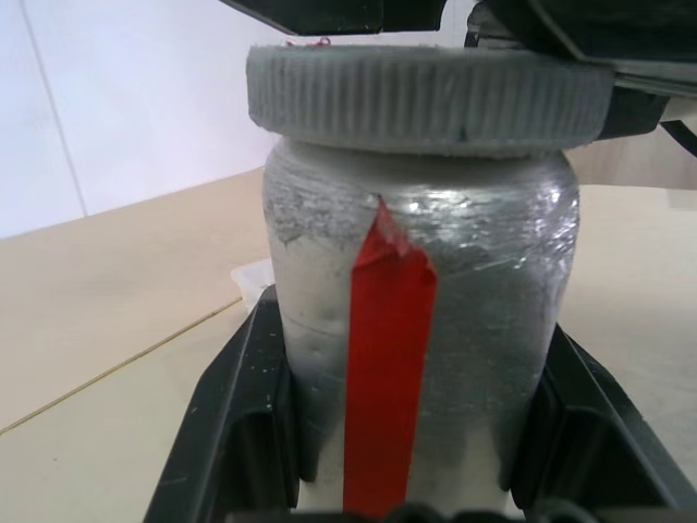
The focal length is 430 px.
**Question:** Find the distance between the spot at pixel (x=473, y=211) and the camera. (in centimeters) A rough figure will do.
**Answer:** 5 cm

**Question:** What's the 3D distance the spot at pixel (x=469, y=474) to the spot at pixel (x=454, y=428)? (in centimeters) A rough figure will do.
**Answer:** 1 cm

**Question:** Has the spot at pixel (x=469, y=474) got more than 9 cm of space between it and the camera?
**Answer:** no

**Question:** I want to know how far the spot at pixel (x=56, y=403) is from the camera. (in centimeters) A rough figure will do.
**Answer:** 22 cm

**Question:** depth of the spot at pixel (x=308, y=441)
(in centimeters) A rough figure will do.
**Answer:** 7 cm

